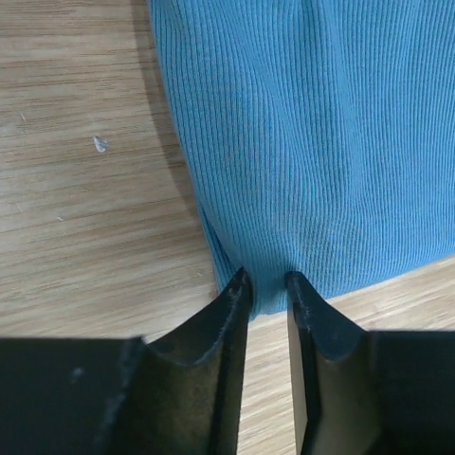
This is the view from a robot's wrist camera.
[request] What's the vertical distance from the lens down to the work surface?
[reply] 5 inches
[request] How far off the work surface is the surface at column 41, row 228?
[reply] 0 inches
